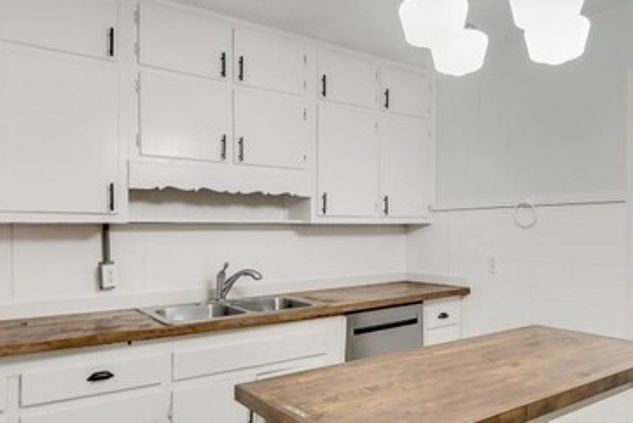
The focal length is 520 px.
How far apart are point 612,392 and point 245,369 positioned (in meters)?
1.69

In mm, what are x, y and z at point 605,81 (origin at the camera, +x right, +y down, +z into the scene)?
(1589, -713, 2720)

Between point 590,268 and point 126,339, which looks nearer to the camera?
point 126,339

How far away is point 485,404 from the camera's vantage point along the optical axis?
1.19 metres

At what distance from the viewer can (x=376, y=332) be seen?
9.91ft

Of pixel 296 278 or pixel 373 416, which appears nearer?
pixel 373 416

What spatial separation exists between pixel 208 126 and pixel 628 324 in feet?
8.09

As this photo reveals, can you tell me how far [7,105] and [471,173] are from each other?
2631 mm

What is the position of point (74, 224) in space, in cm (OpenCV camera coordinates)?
(-120, 7, 281)

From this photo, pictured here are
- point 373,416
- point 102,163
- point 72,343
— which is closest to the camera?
point 373,416

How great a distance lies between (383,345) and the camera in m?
3.06

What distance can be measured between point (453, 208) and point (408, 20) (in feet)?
7.92

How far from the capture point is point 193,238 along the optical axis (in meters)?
3.16

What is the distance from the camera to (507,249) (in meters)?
3.21

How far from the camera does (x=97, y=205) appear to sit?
8.64 ft

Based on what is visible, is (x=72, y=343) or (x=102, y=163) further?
(x=102, y=163)

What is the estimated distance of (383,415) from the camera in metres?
1.17

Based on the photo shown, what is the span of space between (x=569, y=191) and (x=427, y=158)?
1167 mm

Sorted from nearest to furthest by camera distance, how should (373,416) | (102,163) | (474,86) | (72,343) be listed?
(373,416) → (72,343) → (102,163) → (474,86)

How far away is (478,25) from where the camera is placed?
2.97 m

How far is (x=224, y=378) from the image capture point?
2530 millimetres

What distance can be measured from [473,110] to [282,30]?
54.1 inches

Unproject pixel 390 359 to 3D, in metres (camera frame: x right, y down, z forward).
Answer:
(0.24, 0.47, 1.61)
